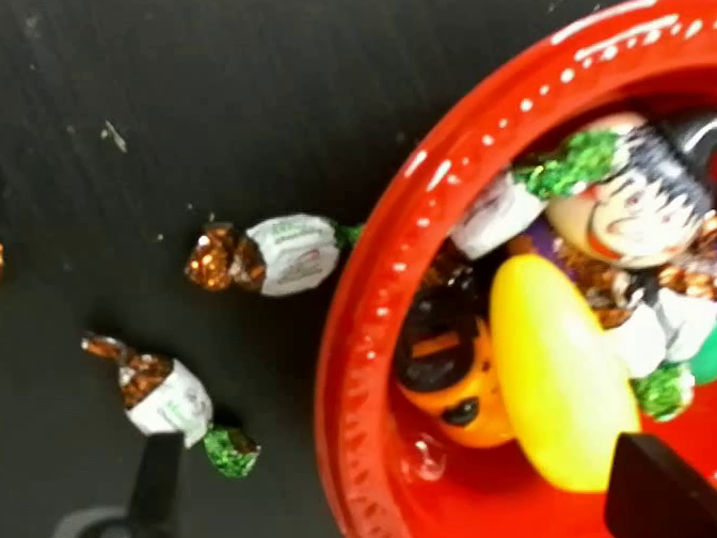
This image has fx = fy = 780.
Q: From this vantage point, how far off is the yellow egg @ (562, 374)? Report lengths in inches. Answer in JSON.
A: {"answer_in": 7.3}
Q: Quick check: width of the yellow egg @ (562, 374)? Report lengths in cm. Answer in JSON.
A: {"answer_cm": 2.7}
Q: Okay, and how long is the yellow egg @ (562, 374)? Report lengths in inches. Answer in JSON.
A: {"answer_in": 2.5}
